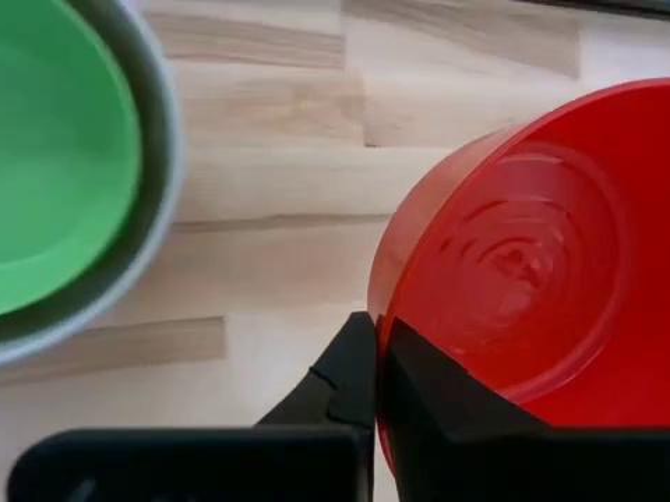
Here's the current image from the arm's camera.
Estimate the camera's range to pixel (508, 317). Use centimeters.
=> about 16.0 cm
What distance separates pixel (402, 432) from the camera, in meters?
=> about 0.078 m
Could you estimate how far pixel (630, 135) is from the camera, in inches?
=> about 5.2 in
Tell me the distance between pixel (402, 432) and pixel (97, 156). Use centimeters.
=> about 18.4 cm
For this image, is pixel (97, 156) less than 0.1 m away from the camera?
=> no
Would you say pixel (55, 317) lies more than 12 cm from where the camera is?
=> yes
